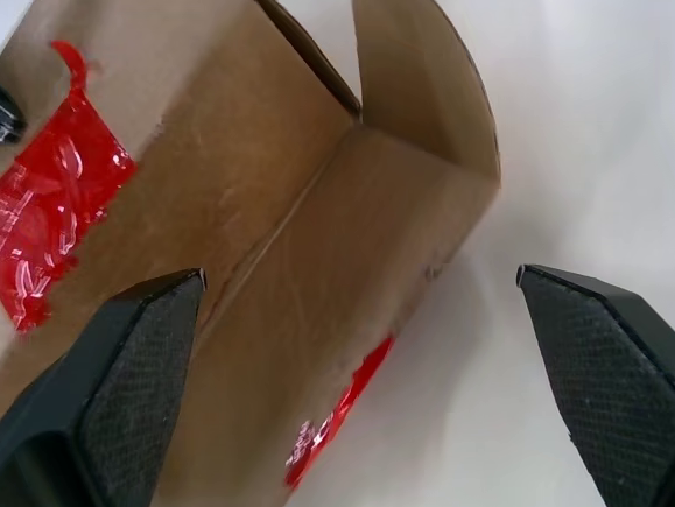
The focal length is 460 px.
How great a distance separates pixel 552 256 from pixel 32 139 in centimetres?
13.5

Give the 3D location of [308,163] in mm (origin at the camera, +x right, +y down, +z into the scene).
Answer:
(-9, -29, 149)

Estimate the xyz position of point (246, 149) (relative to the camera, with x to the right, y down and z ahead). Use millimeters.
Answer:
(-26, -30, 132)

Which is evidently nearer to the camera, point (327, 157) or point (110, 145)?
point (110, 145)

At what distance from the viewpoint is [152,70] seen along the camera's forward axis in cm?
11.1

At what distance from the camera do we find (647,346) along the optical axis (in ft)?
0.211

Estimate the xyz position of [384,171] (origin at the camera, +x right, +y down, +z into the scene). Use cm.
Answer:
(1.4, -2.4, 13.5)

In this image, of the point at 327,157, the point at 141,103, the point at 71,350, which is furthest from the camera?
the point at 327,157

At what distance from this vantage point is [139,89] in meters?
0.112

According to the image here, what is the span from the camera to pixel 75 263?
11.3 cm

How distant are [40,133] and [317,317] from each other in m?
0.084

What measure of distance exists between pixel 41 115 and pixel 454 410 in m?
0.130

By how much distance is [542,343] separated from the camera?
3.72 inches

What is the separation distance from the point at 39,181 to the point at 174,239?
0.035m

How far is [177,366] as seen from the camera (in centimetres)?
8.6

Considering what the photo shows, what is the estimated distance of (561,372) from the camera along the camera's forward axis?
86 mm

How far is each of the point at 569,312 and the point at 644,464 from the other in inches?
1.06

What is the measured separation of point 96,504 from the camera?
0.059 metres

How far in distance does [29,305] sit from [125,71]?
0.061 metres

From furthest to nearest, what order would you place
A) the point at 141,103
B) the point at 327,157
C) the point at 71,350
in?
the point at 327,157
the point at 141,103
the point at 71,350

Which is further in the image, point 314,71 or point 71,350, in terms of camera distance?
point 314,71

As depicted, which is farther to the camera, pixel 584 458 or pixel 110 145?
pixel 110 145

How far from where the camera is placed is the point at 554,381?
3.50 inches
